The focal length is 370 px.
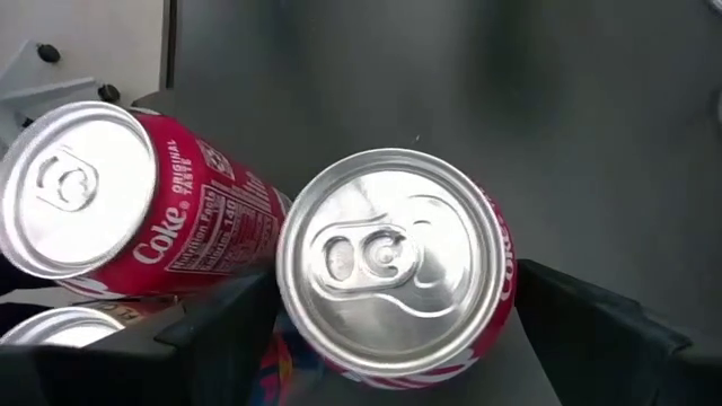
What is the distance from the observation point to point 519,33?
0.228 meters

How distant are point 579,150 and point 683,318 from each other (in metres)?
0.096

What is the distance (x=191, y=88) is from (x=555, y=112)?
0.246 m

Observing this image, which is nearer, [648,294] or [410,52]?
[648,294]

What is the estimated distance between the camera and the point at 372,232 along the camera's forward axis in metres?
0.088

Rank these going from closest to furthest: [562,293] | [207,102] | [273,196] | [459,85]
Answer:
1. [562,293]
2. [273,196]
3. [459,85]
4. [207,102]

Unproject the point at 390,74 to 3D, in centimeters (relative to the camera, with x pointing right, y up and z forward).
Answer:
(1.8, 8.5, 23.8)

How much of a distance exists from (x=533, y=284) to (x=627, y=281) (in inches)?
5.05

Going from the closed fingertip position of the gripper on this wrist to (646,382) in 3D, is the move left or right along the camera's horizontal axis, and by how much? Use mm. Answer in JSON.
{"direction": "right", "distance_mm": 38}

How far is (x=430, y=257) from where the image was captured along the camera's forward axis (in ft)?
0.280

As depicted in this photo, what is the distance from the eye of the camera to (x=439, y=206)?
0.292 feet

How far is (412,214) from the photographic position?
3.50 inches

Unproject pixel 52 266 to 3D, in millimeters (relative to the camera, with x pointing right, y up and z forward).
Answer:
(-85, -17, 99)

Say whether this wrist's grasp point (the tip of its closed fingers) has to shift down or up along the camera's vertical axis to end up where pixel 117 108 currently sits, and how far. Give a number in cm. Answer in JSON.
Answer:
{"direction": "up", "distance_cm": 4.7}

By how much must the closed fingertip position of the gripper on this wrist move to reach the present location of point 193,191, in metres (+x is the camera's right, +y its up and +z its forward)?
(-0.063, 0.023, 0.004)

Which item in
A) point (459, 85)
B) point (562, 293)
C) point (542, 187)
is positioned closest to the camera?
point (562, 293)

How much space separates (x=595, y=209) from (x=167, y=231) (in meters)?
0.203

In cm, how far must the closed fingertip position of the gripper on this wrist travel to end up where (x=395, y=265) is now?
2.5

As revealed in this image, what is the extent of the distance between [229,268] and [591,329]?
121mm

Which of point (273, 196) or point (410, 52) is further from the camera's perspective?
point (410, 52)

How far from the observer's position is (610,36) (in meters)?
0.217

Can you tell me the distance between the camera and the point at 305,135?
9.38 inches

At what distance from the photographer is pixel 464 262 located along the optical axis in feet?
0.277

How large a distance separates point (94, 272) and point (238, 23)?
231 millimetres

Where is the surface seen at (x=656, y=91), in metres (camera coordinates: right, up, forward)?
(0.166, 0.064, 0.204)

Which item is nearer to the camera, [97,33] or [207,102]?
[207,102]

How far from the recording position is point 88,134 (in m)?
0.109
